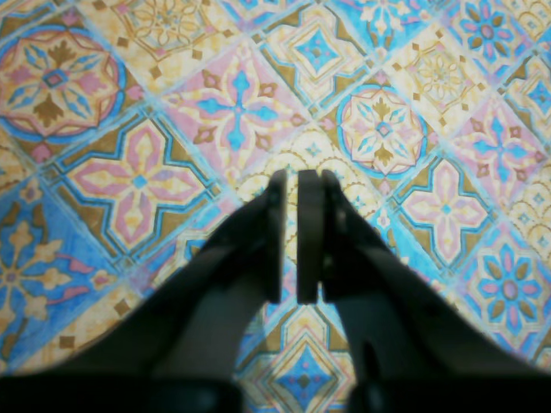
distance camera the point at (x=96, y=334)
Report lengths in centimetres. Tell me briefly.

Maybe 20.3 cm.

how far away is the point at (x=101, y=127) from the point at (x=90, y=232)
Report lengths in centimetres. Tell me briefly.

Estimated: 7.4 cm.

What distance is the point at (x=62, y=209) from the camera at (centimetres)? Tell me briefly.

21.7 cm from the camera.

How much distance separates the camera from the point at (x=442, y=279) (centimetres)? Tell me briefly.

24.5 cm.

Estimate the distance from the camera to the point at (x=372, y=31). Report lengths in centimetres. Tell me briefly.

Its depth is about 28.7 cm.

